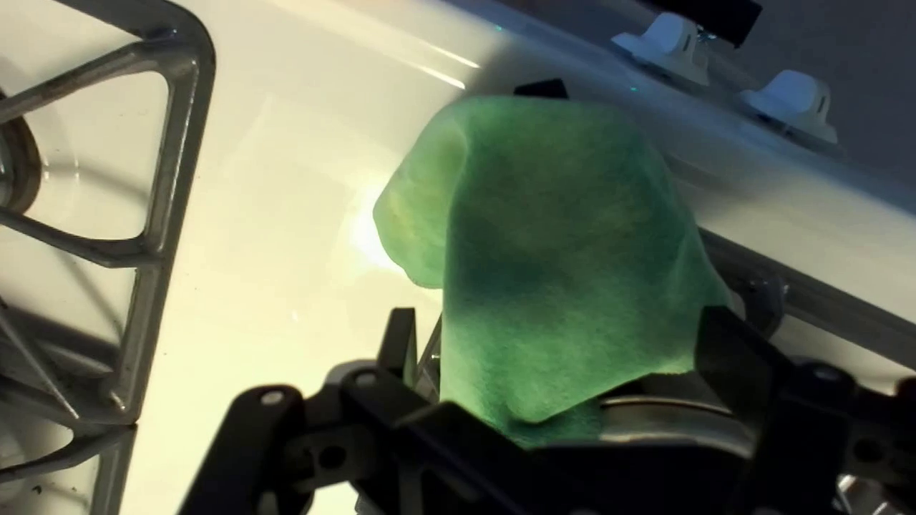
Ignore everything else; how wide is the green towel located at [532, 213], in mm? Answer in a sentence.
To fit around the green towel located at [532, 213], the fingers should spread 81 mm.
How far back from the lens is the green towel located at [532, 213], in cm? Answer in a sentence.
Looking through the camera, the green towel located at [532, 213] is about 15.9 cm away.
